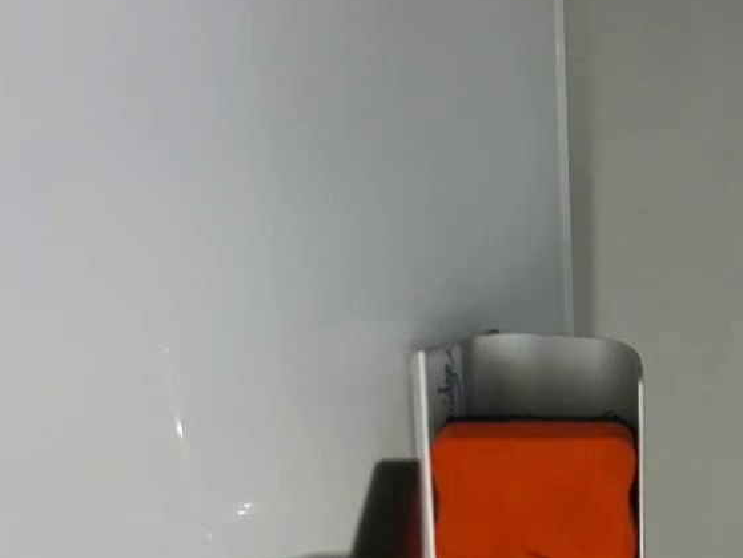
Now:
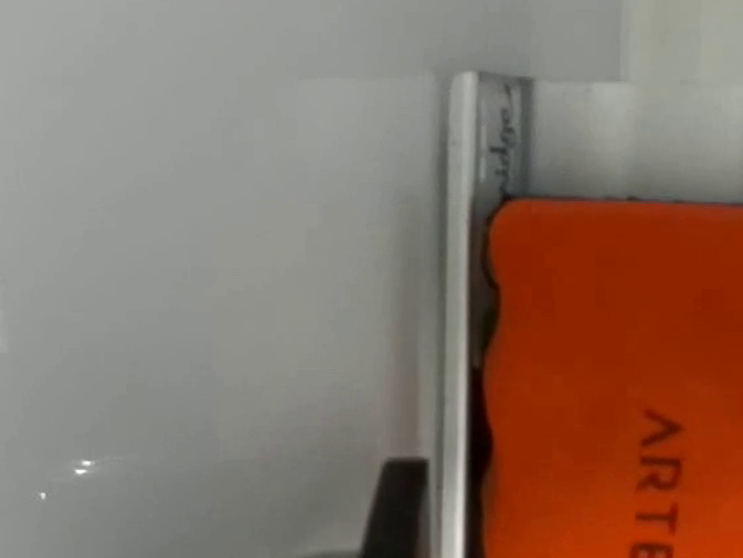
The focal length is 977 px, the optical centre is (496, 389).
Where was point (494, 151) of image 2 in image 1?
[441, 390]
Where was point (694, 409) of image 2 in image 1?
[557, 549]
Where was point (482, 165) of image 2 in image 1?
[434, 400]
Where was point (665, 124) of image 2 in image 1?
[553, 362]
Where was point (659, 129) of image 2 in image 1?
[550, 365]
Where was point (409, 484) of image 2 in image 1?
on the gripper
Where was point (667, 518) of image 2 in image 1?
out of view
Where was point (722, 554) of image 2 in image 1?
out of view
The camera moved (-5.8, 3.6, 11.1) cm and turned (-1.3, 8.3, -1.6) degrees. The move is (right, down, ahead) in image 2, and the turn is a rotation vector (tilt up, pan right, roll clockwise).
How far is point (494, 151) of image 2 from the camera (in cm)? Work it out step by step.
In image 1: (441, 390)
Lens distortion: small
Without the rotation = (441, 390) rotated by (1.3, -8.3, 1.6) degrees = (297, 364)
Disparity in y = 364 - 151 = 213 px
Pixels from centre = 364 - 389 = -25 px
Depth = (focal length * move down - pixels from centre * move ahead) / disparity = (977 * 3.6 - (-25) * 11.1) / 213 = (3517.2 - (-277.5)) / 213 = 3794.7 / 213 = 17.8 cm
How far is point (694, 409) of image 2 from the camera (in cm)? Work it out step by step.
In image 1: (557, 549)
Lens distortion: small
Without the rotation = (557, 549) rotated by (1.3, -8.3, 1.6) degrees = (411, 526)
Disparity in x = 411 - 694 = -283 px
Pixels from centre = 411 - 496 = -85 px
Depth = (focal length * move right - pixels from centre * move ahead) / disparity = (977 * (-5.8) - (-85) * 11.1) / (-283) = (-5666.6 - (-943.5)) / (-283) = -4723.1 / (-283) = 16.7 cm
